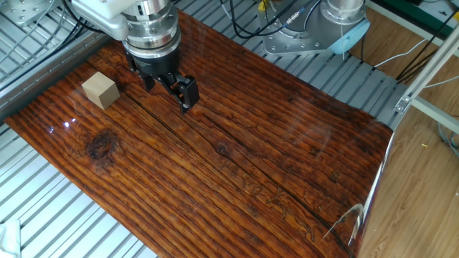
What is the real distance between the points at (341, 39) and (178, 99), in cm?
50.4
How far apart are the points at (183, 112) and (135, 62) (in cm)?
13.6
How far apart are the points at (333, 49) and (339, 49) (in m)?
0.023
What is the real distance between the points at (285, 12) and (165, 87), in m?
0.547
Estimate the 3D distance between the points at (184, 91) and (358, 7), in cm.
51.0
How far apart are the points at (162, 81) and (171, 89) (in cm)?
2.1
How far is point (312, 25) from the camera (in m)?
0.907
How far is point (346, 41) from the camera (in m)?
0.853
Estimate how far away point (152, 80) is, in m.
0.649
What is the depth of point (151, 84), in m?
0.653
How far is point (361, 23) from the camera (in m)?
0.839
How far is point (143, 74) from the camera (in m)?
0.593
